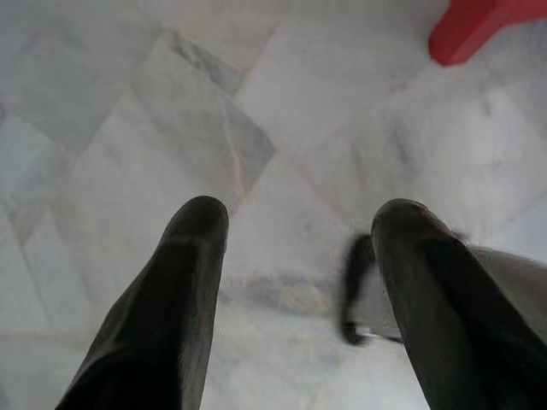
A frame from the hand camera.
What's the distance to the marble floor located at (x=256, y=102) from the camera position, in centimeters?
65.1 cm
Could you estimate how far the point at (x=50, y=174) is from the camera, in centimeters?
68.7 cm
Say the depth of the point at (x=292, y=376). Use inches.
24.7 in
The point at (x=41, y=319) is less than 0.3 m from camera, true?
no
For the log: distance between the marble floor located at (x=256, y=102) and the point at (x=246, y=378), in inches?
20.1 in
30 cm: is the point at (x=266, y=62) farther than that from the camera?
yes
